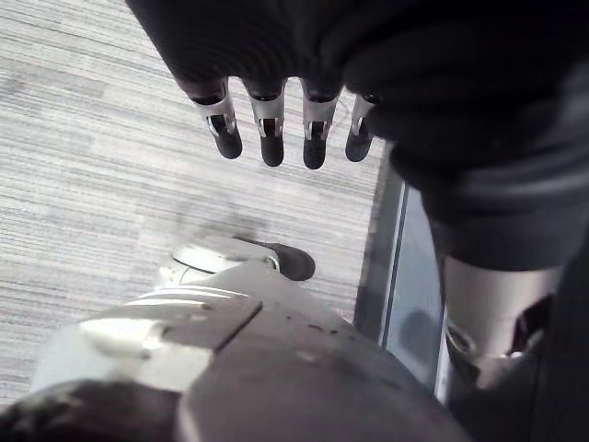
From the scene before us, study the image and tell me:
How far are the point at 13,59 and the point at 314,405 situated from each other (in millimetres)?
750

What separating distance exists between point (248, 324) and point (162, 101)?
559mm

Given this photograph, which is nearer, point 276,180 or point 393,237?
point 393,237

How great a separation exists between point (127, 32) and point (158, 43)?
0.62 meters

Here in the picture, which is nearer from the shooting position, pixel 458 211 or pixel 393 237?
pixel 458 211

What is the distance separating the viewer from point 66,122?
49.9 cm

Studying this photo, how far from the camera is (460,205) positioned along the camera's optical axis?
63mm

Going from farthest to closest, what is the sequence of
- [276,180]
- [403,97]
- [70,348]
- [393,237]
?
[276,180]
[393,237]
[70,348]
[403,97]

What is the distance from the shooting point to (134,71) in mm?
526

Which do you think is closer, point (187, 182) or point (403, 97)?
point (403, 97)

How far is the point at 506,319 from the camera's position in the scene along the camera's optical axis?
0.246ft

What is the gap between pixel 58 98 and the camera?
1.633 feet

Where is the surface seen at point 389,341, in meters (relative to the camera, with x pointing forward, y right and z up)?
(0.454, 0.139, -0.179)

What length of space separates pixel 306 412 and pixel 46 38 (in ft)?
2.45

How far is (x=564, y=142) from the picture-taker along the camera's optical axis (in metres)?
0.05

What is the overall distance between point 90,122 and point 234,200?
0.943 feet

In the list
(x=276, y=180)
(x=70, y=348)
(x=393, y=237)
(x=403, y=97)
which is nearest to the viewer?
(x=403, y=97)

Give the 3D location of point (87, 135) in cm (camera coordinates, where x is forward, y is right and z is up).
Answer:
(50.4, -38.9, 17.0)

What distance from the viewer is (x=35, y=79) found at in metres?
0.49

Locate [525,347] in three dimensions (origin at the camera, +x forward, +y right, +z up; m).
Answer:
(0.080, 0.063, -0.033)

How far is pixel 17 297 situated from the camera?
0.47 m

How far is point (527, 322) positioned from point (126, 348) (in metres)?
0.12

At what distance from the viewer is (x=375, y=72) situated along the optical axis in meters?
0.06
